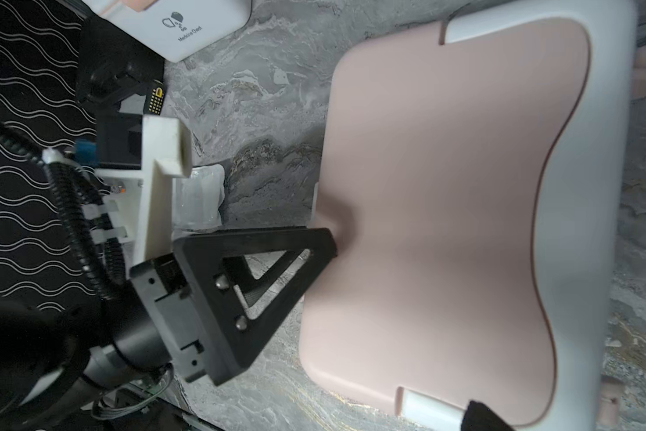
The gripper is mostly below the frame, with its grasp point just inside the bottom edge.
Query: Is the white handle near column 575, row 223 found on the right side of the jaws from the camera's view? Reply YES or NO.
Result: YES.
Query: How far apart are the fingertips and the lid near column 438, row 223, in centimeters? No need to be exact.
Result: 13 centimeters.
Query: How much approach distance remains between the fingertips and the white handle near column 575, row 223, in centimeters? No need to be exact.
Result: 7 centimeters.
